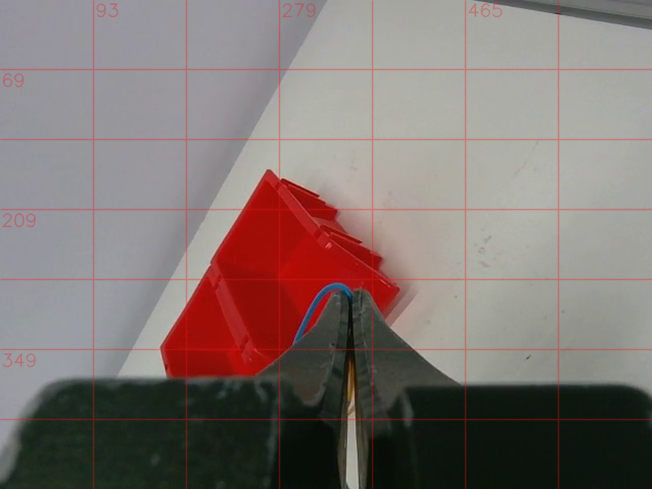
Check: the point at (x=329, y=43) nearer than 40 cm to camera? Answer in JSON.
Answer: {"answer": false}
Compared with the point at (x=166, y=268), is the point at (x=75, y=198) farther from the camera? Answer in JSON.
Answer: {"answer": false}
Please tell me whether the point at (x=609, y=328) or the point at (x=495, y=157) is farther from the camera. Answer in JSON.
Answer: {"answer": "point at (x=495, y=157)"}
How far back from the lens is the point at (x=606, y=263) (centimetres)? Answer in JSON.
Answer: {"answer_cm": 25.7}
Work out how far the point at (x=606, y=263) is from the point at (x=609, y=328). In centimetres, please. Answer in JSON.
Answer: {"answer_cm": 4.0}
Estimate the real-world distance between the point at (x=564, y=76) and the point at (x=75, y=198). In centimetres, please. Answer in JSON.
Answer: {"answer_cm": 61.6}
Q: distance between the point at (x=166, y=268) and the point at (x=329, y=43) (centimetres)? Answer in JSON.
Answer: {"answer_cm": 43.8}
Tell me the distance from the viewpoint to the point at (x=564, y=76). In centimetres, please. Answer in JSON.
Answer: {"answer_cm": 31.5}
